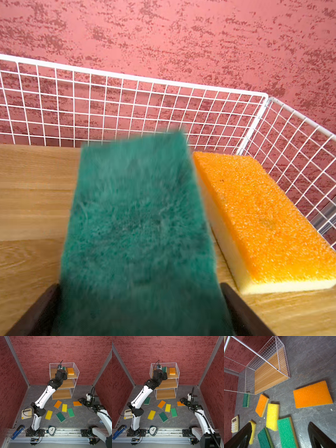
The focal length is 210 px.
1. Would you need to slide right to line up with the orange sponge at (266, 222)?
Yep
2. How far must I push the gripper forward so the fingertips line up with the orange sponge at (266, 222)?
Approx. 57 mm
